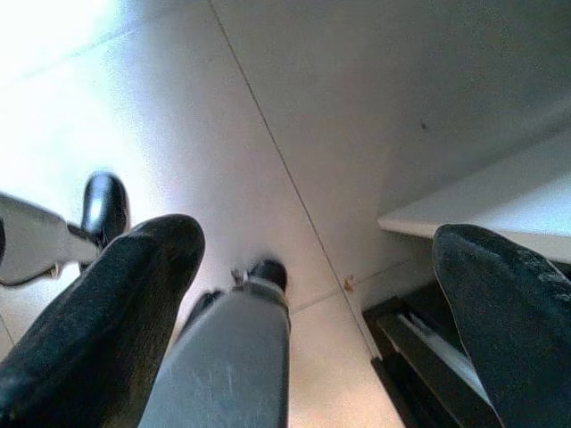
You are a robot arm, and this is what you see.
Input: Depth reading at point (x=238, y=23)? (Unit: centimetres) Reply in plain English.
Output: 61.2 centimetres from the camera.
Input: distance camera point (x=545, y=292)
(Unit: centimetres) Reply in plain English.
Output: The camera is 6.3 centimetres from point (x=545, y=292).
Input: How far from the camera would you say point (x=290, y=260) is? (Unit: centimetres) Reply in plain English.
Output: 65.0 centimetres.
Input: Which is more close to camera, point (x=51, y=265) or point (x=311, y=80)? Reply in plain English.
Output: Going with point (x=51, y=265).
